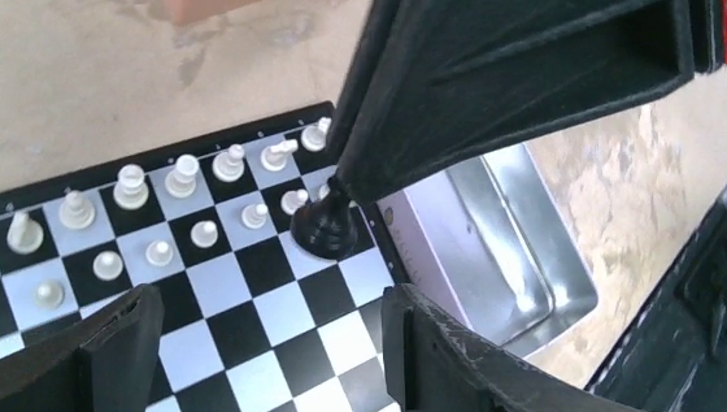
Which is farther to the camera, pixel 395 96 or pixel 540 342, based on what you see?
pixel 540 342

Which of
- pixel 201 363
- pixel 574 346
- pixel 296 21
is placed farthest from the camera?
pixel 574 346

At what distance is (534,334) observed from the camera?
1.394 feet

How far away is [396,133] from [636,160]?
48.3 cm

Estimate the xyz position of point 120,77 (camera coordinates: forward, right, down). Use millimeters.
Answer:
(356, -163, -86)

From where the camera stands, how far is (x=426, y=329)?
4.47 inches

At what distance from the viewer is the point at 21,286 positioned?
28.5 cm

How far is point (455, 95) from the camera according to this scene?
0.13 m

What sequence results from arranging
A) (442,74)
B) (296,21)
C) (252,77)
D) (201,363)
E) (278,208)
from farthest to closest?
(296,21)
(252,77)
(278,208)
(201,363)
(442,74)

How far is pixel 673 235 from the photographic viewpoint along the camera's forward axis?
540 mm

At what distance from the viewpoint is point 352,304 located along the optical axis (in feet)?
1.20

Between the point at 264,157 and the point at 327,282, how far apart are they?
0.09 meters

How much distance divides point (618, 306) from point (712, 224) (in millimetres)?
153

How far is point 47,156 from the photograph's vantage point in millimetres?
323

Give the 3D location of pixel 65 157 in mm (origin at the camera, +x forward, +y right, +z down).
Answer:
(328, -185, -30)

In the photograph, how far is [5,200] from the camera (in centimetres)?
29.3

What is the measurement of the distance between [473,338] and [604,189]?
45.5cm

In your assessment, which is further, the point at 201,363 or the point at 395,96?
the point at 201,363

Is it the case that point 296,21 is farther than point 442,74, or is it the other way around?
point 296,21

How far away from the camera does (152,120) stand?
35.8cm

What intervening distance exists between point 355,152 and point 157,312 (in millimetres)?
65

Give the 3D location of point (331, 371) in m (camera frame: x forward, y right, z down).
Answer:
(0.349, -0.021, 0.103)

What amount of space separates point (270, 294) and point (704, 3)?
0.914ft
